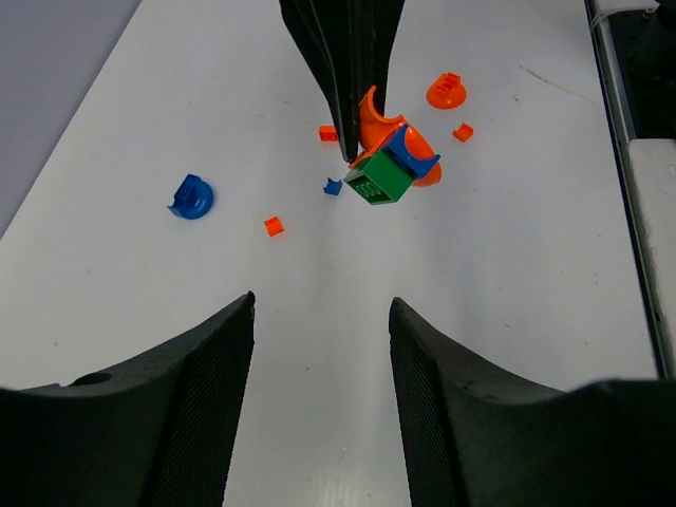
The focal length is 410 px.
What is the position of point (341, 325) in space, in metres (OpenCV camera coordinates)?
(0.005, 0.064, 0.382)

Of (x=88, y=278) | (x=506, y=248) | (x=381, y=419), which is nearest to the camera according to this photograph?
(x=381, y=419)

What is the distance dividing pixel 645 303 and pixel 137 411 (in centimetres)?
40.8

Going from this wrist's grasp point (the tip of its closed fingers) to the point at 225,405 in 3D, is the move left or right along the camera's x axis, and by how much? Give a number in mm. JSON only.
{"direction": "left", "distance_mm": 25}

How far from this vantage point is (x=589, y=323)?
0.35 m

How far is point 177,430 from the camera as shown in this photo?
0.265ft

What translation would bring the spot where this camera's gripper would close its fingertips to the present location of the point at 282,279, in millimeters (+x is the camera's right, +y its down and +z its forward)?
(-48, 6, 265)

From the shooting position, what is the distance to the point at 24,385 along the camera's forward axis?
0.41 metres

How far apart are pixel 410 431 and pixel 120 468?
6.9 centimetres

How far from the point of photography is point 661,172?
39.5cm

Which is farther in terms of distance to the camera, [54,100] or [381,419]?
[54,100]

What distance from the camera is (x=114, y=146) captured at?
0.55 m

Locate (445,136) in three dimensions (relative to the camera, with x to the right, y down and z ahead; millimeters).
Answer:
(122, -134, 465)

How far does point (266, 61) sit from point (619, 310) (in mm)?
519

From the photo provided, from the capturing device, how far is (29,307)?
0.45 metres

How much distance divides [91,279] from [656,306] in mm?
551

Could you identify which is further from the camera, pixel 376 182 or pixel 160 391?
pixel 376 182

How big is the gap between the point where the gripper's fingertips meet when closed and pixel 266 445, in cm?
24.5

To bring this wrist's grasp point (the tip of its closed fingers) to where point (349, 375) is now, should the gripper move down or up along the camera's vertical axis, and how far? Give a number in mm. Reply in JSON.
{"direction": "down", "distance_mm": 86}

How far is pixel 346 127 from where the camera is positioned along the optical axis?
0.17 m

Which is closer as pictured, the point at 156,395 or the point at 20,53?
the point at 156,395

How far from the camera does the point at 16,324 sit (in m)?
0.44

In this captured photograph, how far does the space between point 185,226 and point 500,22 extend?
47.9 centimetres

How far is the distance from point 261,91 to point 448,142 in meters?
0.26

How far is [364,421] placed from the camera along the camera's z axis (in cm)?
34.0

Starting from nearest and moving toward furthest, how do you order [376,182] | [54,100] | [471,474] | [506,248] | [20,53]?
[471,474] → [376,182] → [506,248] → [20,53] → [54,100]

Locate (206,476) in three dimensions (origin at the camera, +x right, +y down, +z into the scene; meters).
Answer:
(-0.031, 0.053, 0.098)
